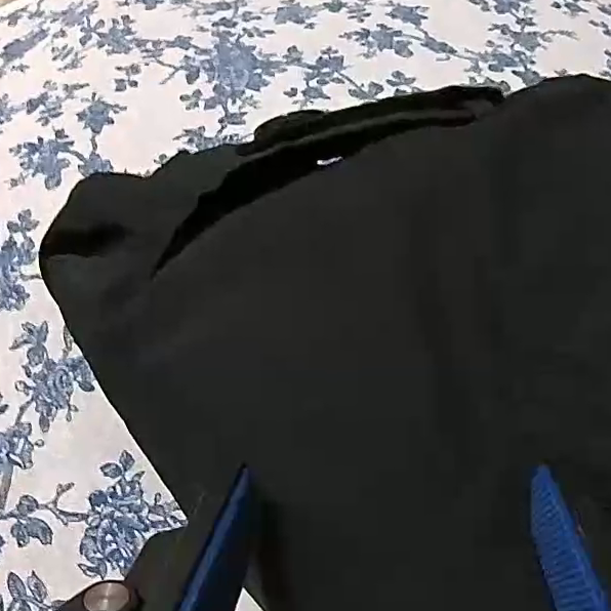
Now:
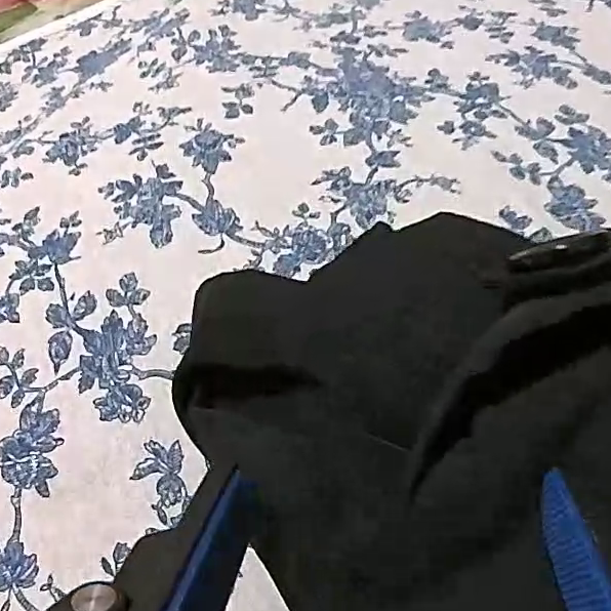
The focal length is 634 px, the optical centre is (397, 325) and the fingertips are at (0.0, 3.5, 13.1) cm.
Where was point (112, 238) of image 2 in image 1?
[16, 185]
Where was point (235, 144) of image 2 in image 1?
[118, 111]
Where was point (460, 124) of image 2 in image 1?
[303, 89]
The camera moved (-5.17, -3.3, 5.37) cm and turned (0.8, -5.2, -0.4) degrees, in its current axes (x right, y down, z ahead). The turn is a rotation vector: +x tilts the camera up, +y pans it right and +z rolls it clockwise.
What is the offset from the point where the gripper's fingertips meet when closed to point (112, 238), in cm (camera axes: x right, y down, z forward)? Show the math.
Match in image 1: (16, 185)
Lens distortion: too large to triangulate
Depth by eye ≈ 23.9 cm
Right of the camera ≈ -11.7 cm
Down from the camera ≈ -3.5 cm
Offset = (right, down, depth) - fingertips = (-11.7, -3.5, 23.9) - (0.0, 3.5, 13.1) = (-11.7, -7.0, 10.8) cm
Between the fingers? no
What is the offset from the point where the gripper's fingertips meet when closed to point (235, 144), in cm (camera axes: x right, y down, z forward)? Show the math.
Match in image 1: (118, 111)
Lens distortion: too large to triangulate
Depth by eye ≈ 28.1 cm
Right of the camera ≈ -7.6 cm
Down from the camera ≈ -8.5 cm
Offset = (right, down, depth) - fingertips = (-7.6, -8.5, 28.1) - (0.0, 3.5, 13.1) = (-7.6, -12.0, 15.0) cm
Between the fingers? no
